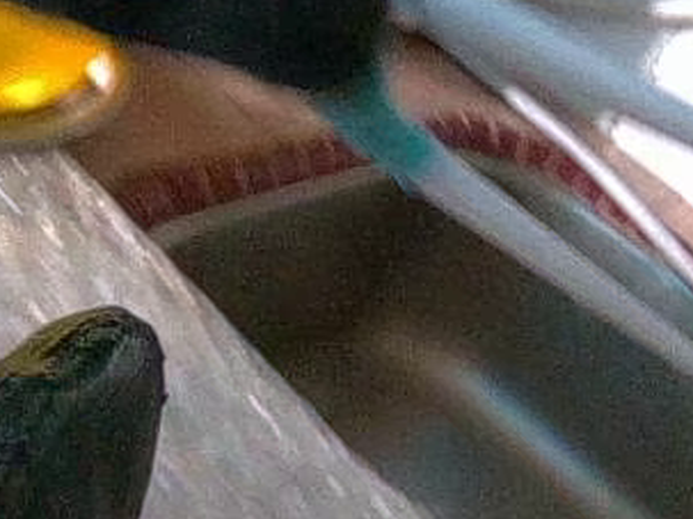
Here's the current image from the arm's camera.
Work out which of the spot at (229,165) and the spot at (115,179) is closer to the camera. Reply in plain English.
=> The spot at (115,179), I think.
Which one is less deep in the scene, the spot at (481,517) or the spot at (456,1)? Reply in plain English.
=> Should be the spot at (456,1).
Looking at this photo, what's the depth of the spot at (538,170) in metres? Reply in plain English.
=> It's about 0.503 m away.
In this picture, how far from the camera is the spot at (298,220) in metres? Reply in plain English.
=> It's 0.398 m away.
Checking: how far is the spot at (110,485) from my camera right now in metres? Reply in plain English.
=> It's about 0.085 m away.
